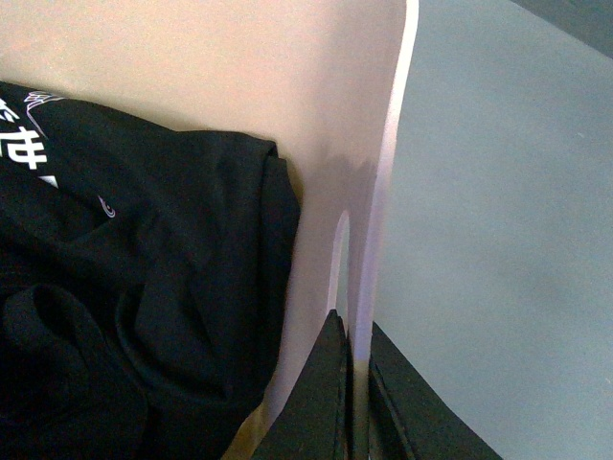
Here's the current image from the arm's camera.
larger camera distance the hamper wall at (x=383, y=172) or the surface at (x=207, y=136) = surface at (x=207, y=136)
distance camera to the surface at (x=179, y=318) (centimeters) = 20.8
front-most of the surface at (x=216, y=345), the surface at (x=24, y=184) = surface at (x=216, y=345)
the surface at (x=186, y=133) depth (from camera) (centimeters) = 22.8
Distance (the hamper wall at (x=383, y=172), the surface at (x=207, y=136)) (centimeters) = 17.4
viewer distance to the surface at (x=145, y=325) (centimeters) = 21.1
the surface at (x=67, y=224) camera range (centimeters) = 23.1
